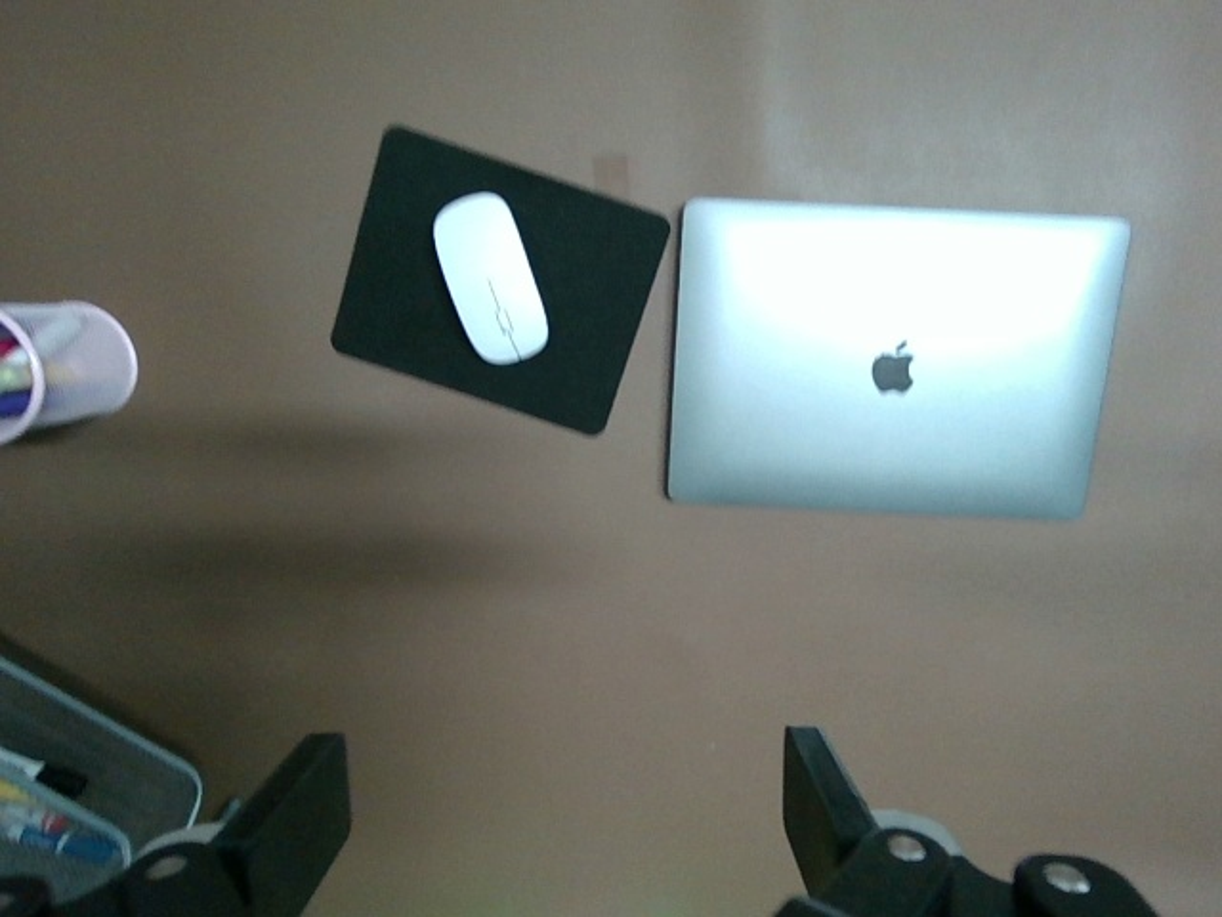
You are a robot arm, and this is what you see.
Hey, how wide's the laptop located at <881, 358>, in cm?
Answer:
It's about 20.9 centimetres across.
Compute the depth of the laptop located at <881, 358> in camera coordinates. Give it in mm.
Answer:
It's 513 millimetres away.
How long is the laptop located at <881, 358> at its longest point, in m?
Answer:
Looks like 0.301 metres.
